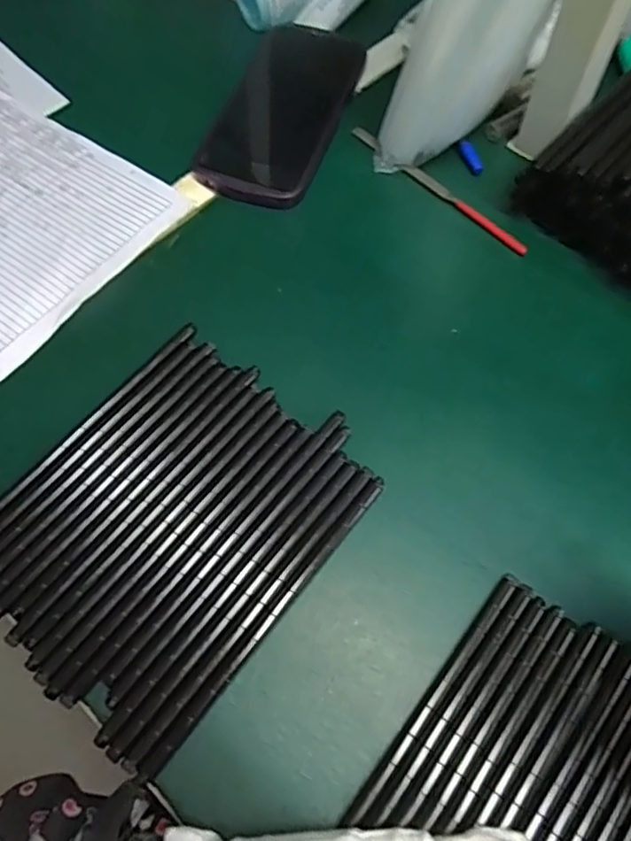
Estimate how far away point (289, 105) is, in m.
0.43
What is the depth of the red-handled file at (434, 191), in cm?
41.6
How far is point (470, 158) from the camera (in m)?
0.42
